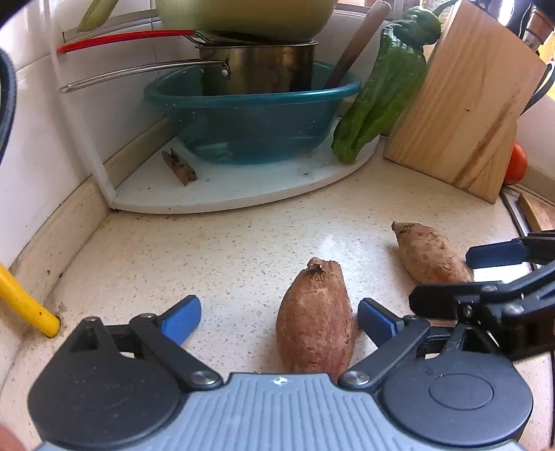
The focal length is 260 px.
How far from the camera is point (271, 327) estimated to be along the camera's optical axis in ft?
0.485

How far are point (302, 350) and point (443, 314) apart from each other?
0.078m

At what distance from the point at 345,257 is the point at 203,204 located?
4.59 inches

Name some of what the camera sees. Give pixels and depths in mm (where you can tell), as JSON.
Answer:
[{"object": "green pepper", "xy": [385, 90], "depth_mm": 176}, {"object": "white corner shelf", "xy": [243, 187], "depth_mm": 213}, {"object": "speckled counter", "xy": [243, 250], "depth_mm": 186}, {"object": "teal basin", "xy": [253, 115], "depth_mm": 179}, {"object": "wooden knife block", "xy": [465, 104], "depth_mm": 174}, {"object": "tomato", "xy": [517, 167]}]

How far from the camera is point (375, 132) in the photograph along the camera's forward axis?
21.8cm

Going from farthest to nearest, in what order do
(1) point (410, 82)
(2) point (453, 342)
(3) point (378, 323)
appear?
(1) point (410, 82) > (3) point (378, 323) > (2) point (453, 342)

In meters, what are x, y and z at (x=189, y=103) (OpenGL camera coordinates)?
(-0.067, 0.102, -0.168)

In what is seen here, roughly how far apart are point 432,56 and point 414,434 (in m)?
0.266

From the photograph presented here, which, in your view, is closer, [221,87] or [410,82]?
[410,82]

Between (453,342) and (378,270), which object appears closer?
(453,342)

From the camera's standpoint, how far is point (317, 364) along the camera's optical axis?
0.093 meters

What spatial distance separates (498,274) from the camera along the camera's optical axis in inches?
6.55

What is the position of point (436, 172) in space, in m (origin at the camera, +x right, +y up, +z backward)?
(0.175, 0.074, -0.245)

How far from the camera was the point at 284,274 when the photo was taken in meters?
0.173

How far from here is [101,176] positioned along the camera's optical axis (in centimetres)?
17.9

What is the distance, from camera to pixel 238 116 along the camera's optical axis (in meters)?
0.181

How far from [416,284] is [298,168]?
0.467 feet

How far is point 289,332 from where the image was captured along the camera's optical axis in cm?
10.4
